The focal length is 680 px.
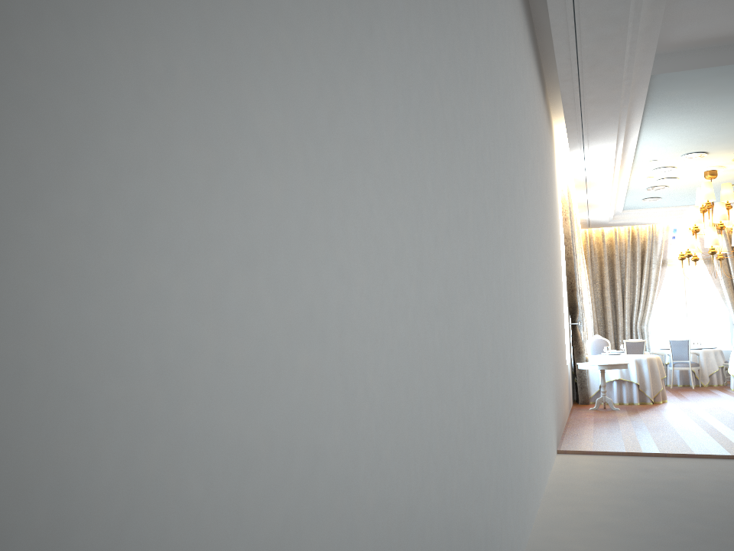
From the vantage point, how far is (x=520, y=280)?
4583 mm

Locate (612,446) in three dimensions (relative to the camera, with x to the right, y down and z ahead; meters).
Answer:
(2.72, 1.89, 7.49)

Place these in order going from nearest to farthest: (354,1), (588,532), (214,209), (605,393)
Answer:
(214,209)
(354,1)
(588,532)
(605,393)

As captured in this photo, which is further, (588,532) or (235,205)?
(588,532)

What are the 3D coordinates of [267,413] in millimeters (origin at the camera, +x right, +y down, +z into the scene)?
(-148, 207, 1019)

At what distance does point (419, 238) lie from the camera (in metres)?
1.96

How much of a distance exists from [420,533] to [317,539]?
0.72 meters

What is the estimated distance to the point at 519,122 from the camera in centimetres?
510

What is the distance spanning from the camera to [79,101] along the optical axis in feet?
2.21

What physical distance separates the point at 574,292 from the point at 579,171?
85.7 inches

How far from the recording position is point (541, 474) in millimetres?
5395

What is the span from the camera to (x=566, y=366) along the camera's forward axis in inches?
420

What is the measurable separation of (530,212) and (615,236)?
1339 cm

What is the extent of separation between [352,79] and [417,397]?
34.0 inches

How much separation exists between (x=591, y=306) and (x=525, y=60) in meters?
11.8

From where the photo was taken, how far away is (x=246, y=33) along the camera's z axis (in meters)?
1.01

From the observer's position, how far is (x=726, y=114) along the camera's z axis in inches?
378

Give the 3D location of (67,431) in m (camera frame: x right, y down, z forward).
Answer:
(-0.28, 0.15, 0.64)

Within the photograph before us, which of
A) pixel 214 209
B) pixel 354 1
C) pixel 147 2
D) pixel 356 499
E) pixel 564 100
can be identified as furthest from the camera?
pixel 564 100

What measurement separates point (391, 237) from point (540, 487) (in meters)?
4.19

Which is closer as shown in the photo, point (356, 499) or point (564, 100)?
point (356, 499)

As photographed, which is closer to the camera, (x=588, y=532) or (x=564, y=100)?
(x=588, y=532)

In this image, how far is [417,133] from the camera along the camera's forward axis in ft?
6.55
